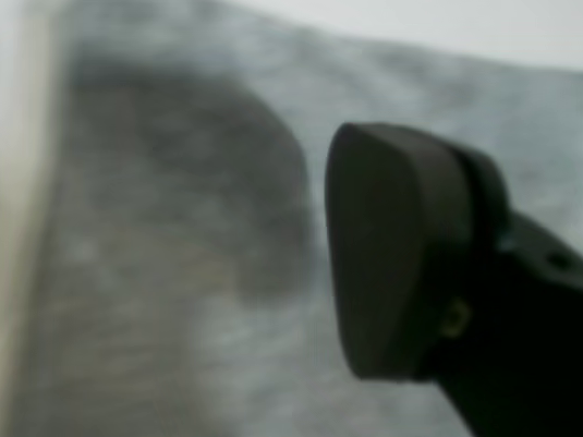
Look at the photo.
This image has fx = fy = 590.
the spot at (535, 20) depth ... 17 cm
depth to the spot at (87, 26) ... 13 cm
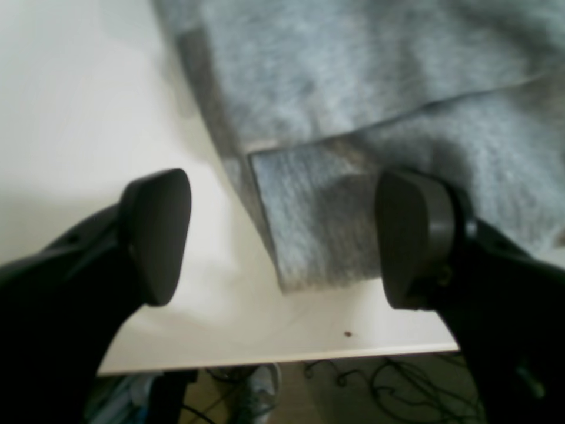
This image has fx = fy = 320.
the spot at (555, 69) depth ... 11 cm
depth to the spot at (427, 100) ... 12 cm
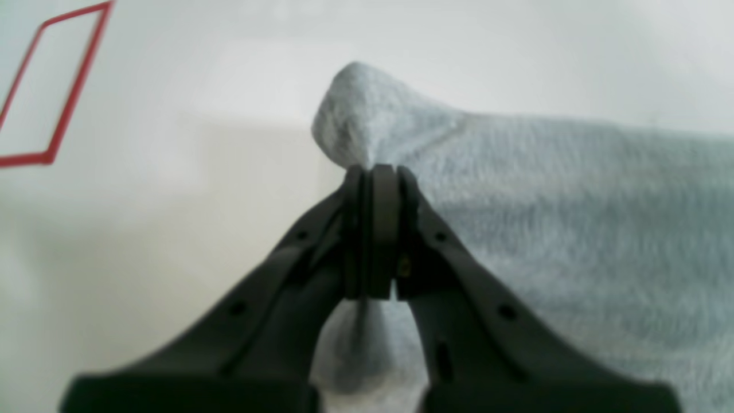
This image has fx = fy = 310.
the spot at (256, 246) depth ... 19 cm
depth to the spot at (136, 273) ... 20 cm
